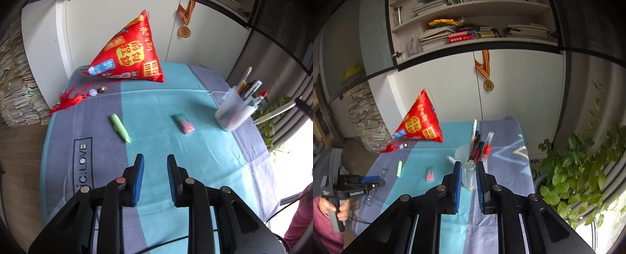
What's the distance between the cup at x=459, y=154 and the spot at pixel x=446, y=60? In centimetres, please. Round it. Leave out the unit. 54
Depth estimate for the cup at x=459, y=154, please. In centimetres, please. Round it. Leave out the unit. 27
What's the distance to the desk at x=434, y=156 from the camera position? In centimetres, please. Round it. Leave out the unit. 39
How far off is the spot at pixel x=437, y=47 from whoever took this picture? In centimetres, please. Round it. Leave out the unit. 54
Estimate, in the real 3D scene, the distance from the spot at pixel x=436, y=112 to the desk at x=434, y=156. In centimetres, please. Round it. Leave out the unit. 44
